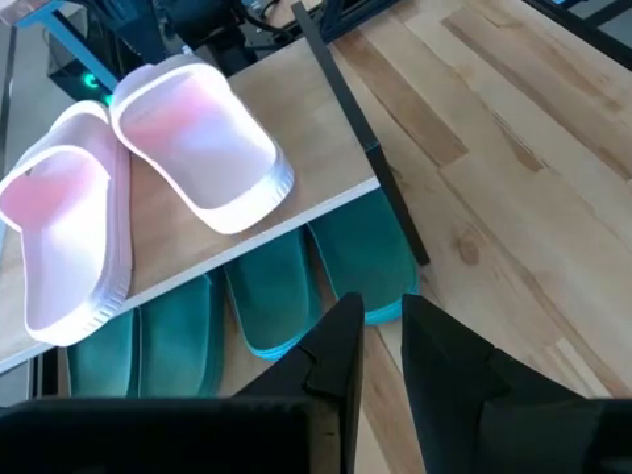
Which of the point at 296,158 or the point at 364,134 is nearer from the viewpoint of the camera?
the point at 364,134

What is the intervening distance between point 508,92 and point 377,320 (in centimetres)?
29.8

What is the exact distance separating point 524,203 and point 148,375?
406 mm

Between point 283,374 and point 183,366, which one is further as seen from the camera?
point 183,366

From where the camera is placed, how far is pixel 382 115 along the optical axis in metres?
0.519

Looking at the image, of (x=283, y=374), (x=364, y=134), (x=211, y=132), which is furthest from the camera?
(x=211, y=132)

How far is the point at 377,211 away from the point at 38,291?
0.291 m

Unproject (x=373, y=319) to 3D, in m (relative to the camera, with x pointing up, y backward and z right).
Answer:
(-0.073, -0.373, 0.051)

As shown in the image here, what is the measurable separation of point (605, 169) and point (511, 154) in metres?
0.086

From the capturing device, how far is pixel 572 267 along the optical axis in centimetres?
34.6

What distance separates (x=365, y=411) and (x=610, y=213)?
27.5 centimetres

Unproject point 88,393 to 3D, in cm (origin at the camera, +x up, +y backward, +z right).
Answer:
(-16.2, -45.6, -23.4)

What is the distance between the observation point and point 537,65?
1.523ft

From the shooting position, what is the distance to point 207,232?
0.325m

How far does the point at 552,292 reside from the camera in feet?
1.127

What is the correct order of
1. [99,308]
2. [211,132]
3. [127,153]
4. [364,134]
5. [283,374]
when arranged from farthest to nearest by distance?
1. [127,153]
2. [211,132]
3. [99,308]
4. [364,134]
5. [283,374]

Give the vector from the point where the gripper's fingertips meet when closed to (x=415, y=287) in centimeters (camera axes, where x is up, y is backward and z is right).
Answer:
(-2.4, -26.0, 6.9)

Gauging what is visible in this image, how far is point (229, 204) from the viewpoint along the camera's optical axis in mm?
283

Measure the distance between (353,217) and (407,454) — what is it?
22.0 centimetres

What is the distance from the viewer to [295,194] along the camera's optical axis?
1.012ft

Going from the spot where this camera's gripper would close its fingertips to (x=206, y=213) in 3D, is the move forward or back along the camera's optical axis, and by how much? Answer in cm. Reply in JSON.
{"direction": "forward", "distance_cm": 18.5}

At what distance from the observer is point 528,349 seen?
33.0 cm

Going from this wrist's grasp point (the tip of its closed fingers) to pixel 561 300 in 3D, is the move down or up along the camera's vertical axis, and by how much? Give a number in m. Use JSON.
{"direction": "down", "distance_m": 0.033}

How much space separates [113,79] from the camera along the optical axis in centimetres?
166.5

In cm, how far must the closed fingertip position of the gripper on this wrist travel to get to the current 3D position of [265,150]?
22.2

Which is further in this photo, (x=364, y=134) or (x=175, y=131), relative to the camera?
(x=175, y=131)

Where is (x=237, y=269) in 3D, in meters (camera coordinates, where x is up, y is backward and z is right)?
(-0.034, -0.459, -0.082)
